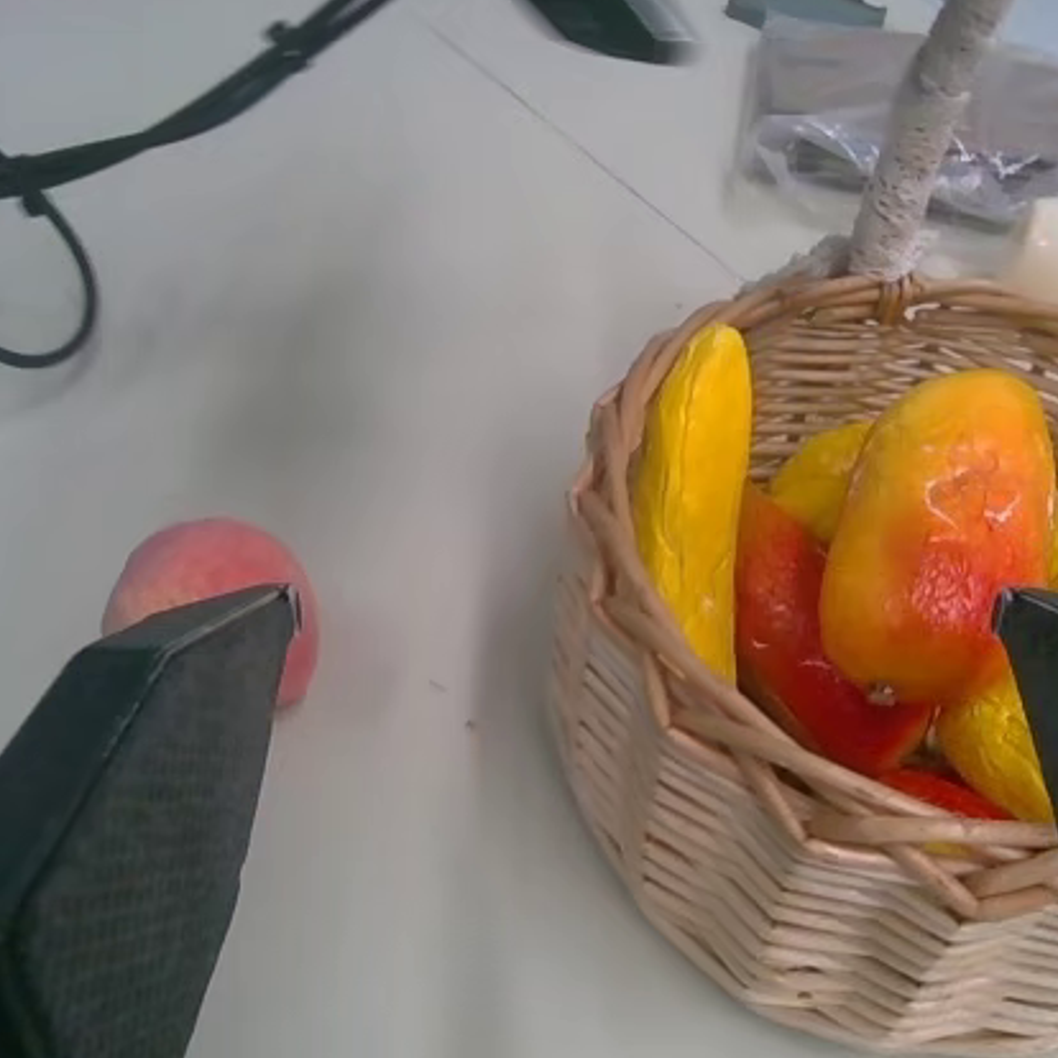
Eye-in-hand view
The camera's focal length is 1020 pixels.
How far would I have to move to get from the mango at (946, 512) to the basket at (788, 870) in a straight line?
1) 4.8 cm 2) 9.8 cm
2)
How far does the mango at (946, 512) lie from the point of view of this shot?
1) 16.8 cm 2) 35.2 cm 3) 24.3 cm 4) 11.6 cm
3)
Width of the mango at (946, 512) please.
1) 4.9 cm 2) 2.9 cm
1)
